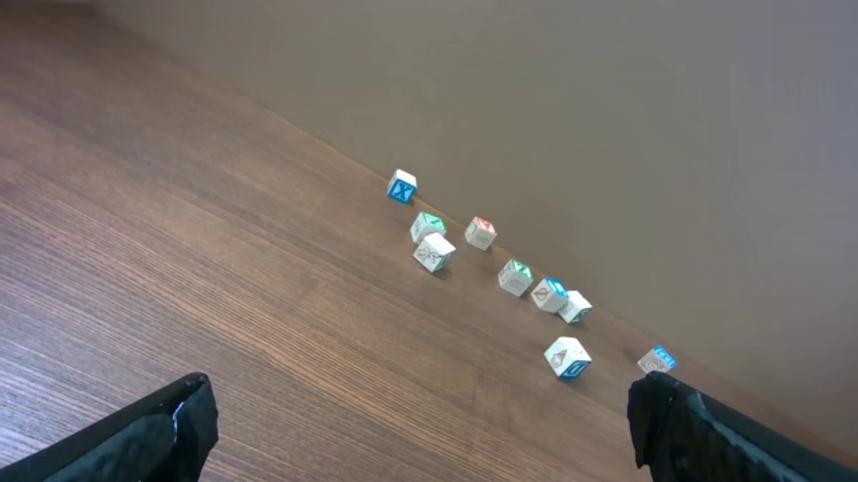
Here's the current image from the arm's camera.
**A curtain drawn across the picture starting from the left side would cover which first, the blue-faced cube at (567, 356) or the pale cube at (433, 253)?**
The pale cube

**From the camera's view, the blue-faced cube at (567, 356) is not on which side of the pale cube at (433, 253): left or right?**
Left

